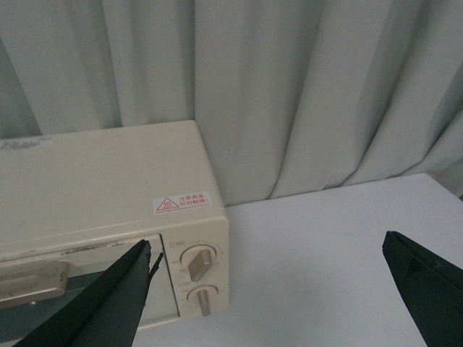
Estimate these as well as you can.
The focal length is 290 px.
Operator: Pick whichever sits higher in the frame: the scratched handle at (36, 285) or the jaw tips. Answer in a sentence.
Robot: In the frame, the jaw tips appear higher than the scratched handle at (36, 285).
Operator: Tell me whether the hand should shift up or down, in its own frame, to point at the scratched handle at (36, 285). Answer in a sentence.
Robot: In the end effector's frame, pointing straight at the scratched handle at (36, 285) requires the gripper to move down.
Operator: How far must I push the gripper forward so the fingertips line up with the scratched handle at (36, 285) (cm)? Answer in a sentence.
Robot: The along-axis distance from the fingertips to the scratched handle at (36, 285) works out to 7.8 cm.
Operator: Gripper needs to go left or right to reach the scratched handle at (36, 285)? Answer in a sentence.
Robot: In this image, the scratched handle at (36, 285) sits on the gripper's left.
